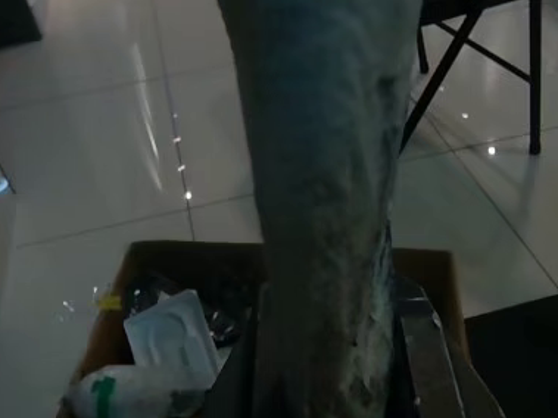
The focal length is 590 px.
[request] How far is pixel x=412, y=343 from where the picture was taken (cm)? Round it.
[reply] about 7 centimetres
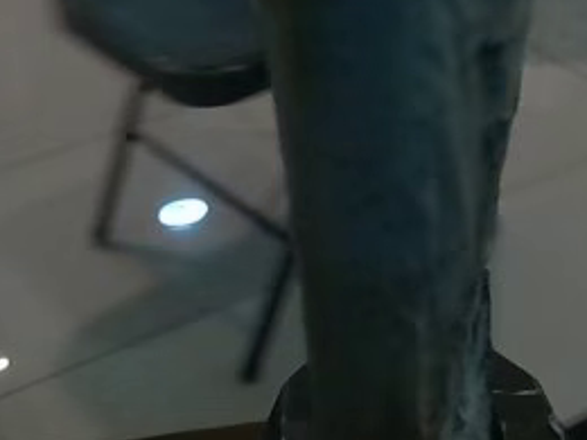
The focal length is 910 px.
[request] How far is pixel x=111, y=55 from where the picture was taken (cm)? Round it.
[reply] about 92 centimetres
